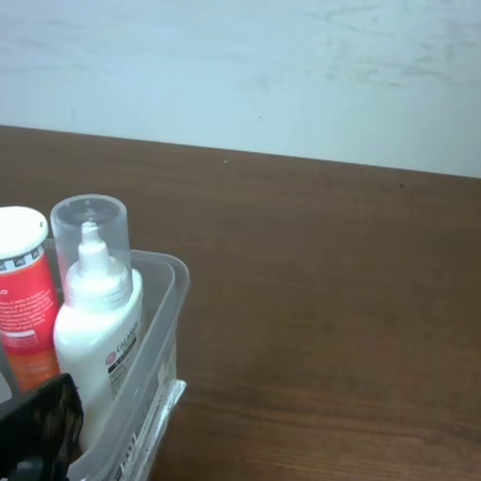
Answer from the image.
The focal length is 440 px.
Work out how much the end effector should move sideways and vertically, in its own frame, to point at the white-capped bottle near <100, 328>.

To center the white-capped bottle near <100, 328> on the tool axis, the gripper moves 3.3 inches to the left and 1.8 inches down.

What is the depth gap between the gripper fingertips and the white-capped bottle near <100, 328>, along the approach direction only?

3.4 inches or so.

